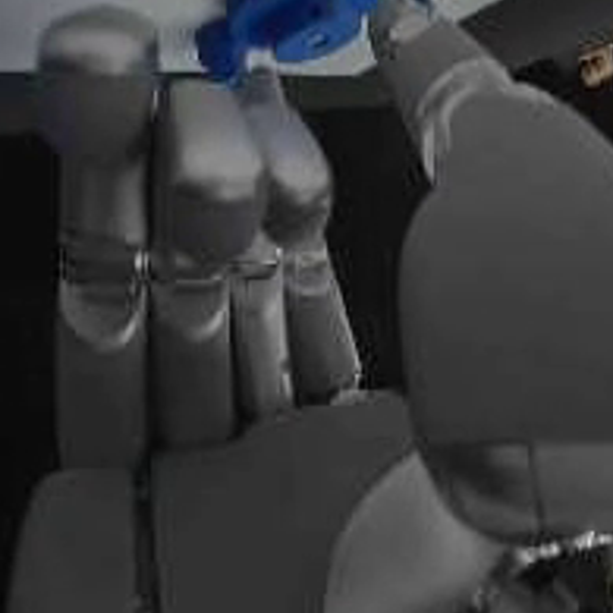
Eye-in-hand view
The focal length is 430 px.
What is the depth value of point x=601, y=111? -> approx. 1976 mm
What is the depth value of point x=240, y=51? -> approx. 149 mm
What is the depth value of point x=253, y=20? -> approx. 128 mm
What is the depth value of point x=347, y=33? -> approx. 142 mm
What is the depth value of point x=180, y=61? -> approx. 173 mm
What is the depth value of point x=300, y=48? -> approx. 140 mm
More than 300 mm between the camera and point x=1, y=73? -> nope
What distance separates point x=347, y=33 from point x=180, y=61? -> approx. 80 mm
